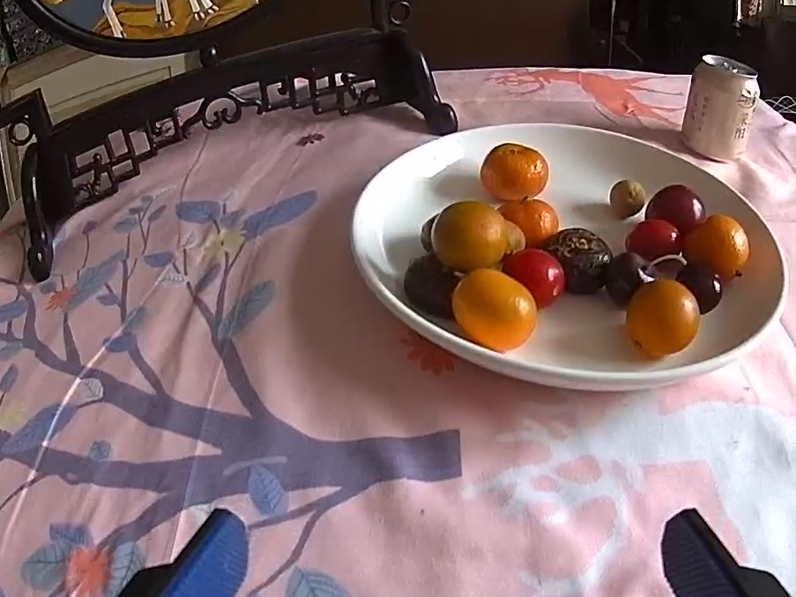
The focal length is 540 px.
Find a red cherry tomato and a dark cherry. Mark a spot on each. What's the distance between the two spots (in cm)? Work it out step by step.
Red cherry tomato: at (532, 269), depth ≈ 26.4 cm
Dark cherry: at (695, 277), depth ≈ 26.6 cm
Offset in the image plane ≈ 8.9 cm
Depth offset = 26.6 - 26.4 = 0.2 cm
Straight-line distance = √(offset in the image plane² + depth offset²) = √(8.9² + 0.2²) = 8.9 cm
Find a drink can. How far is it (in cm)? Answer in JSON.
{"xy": [724, 93], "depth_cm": 38.3}
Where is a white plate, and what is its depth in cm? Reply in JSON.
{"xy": [576, 348], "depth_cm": 26.2}
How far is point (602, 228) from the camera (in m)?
0.34
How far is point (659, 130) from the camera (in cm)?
46.8
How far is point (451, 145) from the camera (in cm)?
36.4
